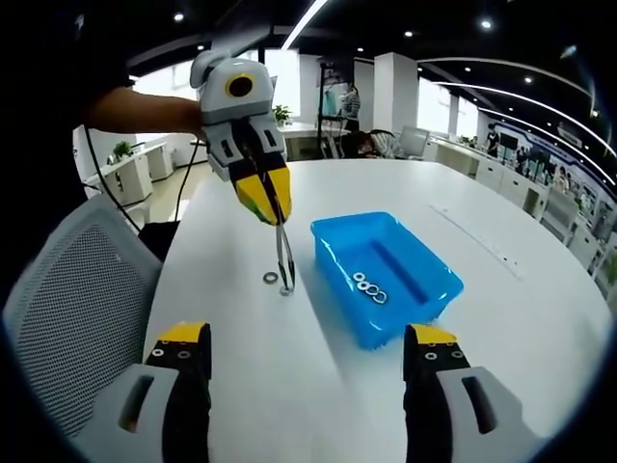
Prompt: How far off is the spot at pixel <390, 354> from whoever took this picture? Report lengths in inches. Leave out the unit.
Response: 6.4

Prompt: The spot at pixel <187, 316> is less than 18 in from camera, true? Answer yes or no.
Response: Yes

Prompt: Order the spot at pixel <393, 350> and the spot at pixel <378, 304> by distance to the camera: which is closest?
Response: spot at pixel <393, 350>

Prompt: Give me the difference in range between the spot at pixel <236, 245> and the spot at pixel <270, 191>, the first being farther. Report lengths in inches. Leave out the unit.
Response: 5.2

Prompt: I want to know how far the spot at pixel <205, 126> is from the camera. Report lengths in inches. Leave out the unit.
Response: 6.7

